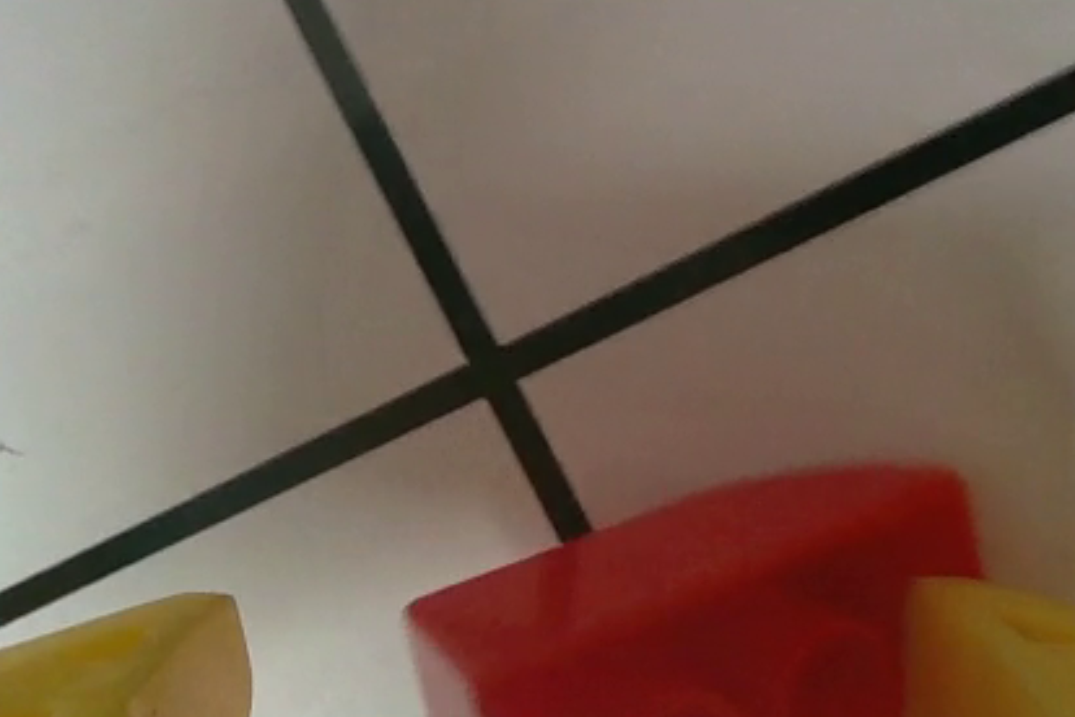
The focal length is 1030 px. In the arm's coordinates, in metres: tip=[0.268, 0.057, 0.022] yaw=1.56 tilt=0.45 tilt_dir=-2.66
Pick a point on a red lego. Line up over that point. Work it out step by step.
Red lego: pixel (666, 692)
Spot straight below the gripper: (564, 641)
Gap right in the image ≈ 0.011 m
Gap up in the image ≈ 0.001 m
Image right, in the arm's axes = (cos(yaw), sin(yaw)) = (cos(1.56), sin(1.56)) = (0.011, 1.000)
Image up, in the arm's axes = (-sin(yaw), cos(yaw)) = (-1.000, 0.011)
Move = gap right * image right + gap up * image up = 0.011 * (0.011, 1.000) + 0.001 * (-1.000, 0.011) = (-0.001, 0.011) m
Goal = tip + move = (0.268, 0.057) + (-0.001, 0.011) = (0.267, 0.068) m
Distance to move = sqrt((-0.001)^2 + 0.011^2) = 0.011 m
Lined up before moving (within 0.02 m)? 0.011 < 0.02, so yes
